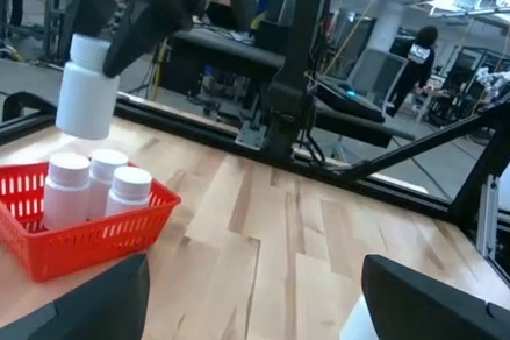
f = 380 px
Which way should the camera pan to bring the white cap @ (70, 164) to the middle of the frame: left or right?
Left
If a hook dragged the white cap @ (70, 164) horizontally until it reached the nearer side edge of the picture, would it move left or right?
Left
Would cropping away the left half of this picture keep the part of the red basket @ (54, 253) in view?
No
